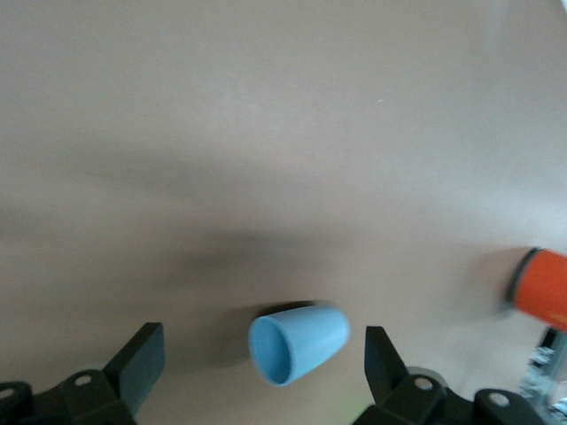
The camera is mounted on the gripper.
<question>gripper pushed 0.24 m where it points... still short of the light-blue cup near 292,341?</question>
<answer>nope</answer>
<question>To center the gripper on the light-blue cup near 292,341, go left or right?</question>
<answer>right</answer>
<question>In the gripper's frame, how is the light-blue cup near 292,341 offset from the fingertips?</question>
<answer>right 0.017 m / down 0.085 m / forward 0.187 m</answer>
